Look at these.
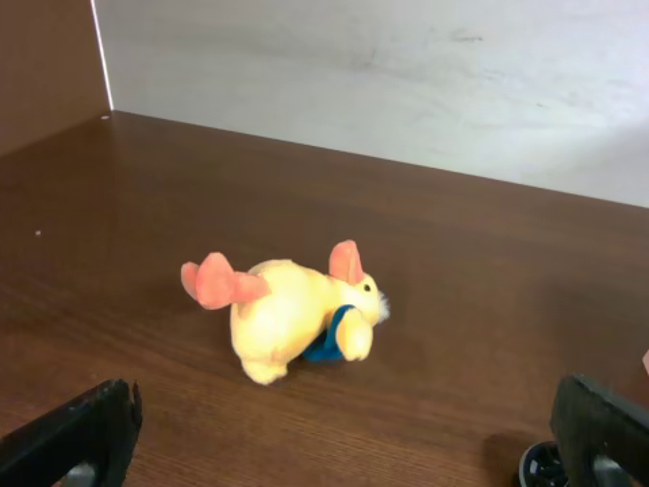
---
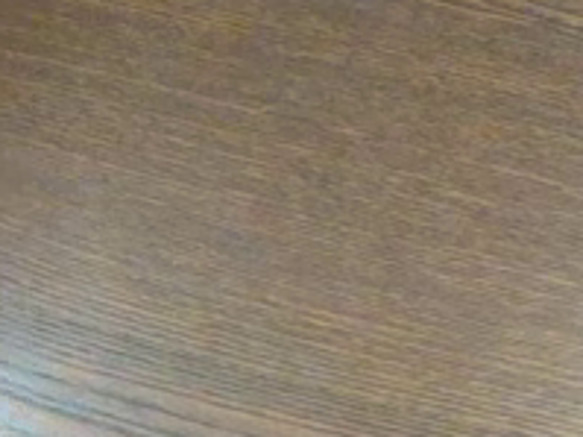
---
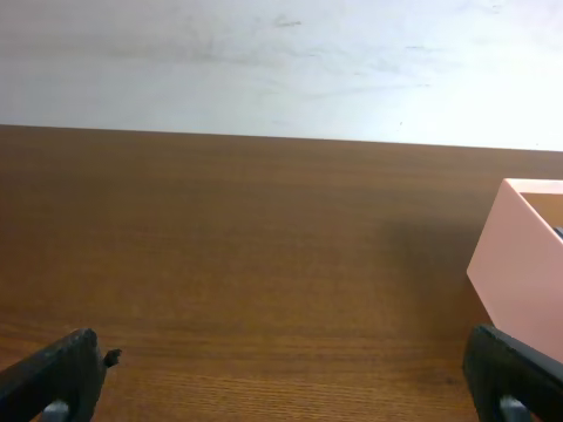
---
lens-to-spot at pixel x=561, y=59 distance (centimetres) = 52.1
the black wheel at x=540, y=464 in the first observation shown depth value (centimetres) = 22.8
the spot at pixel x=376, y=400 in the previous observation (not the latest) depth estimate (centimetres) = 31.6
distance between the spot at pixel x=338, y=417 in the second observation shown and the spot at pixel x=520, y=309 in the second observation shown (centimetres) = 7.0
